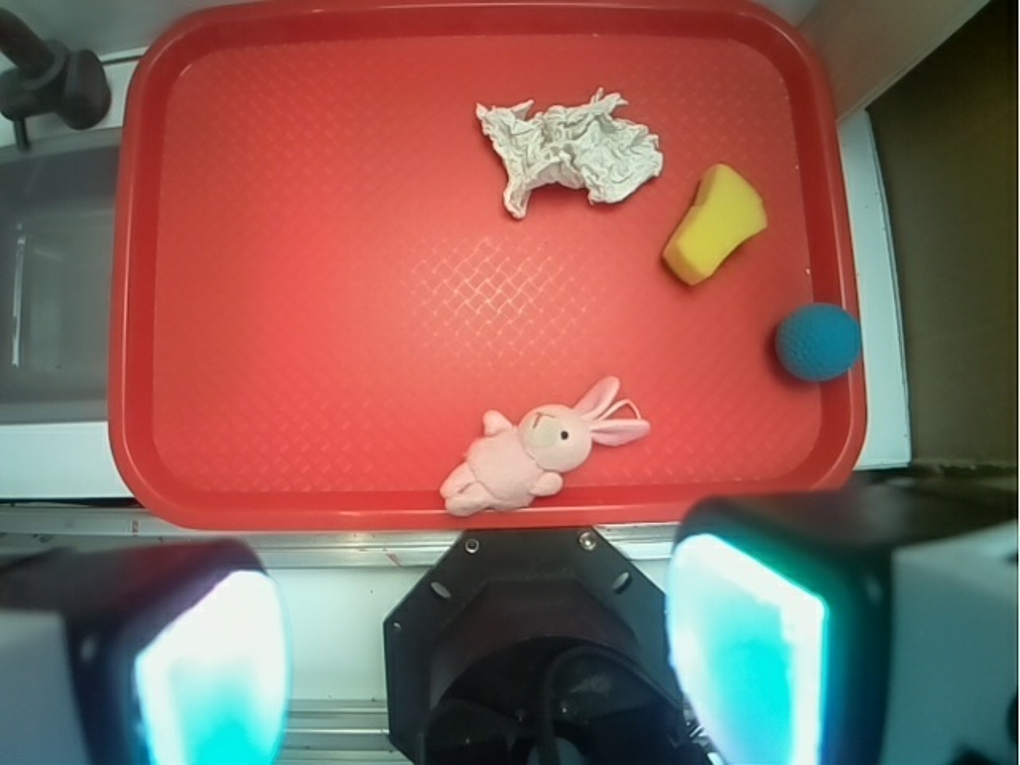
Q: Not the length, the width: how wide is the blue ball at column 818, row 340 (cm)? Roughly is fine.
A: 4 cm or so.
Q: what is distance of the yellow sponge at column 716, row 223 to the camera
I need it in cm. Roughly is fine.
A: 26 cm from the camera.
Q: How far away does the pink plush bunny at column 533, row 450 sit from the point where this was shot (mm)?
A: The camera is 249 mm from the pink plush bunny at column 533, row 450.
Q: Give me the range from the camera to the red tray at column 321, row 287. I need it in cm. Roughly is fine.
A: Looks like 28 cm.
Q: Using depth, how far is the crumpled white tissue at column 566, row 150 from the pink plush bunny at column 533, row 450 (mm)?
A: 151 mm
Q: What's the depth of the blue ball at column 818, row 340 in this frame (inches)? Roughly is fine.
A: 10 in from the camera.
